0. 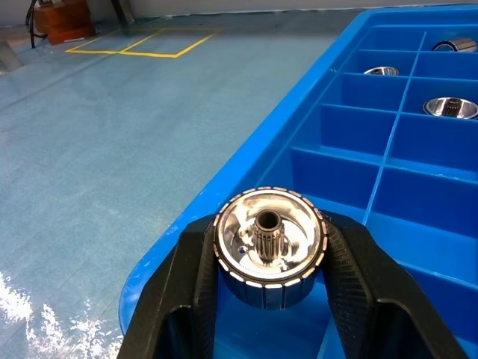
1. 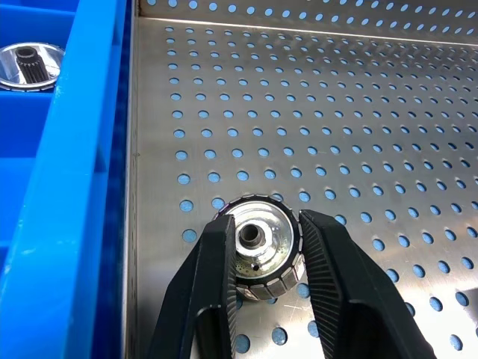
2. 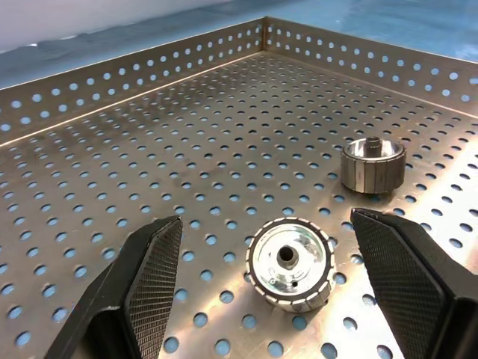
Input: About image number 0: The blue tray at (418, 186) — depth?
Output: About 5.9 inches from the camera.
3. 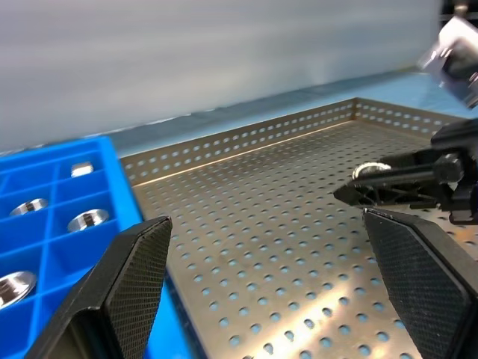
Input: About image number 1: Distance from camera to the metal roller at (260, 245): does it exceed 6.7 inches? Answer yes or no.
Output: no
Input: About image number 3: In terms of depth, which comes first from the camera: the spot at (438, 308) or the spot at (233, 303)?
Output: I'd say the spot at (438, 308).
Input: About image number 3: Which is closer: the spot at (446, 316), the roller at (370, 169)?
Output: The spot at (446, 316) sits closer.
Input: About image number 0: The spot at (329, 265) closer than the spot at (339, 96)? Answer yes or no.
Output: yes
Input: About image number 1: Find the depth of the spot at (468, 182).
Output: That's 8.0 inches.
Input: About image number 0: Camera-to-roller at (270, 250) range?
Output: It's about 3.2 inches away.
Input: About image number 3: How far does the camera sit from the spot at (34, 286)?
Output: It's 7.8 inches away.
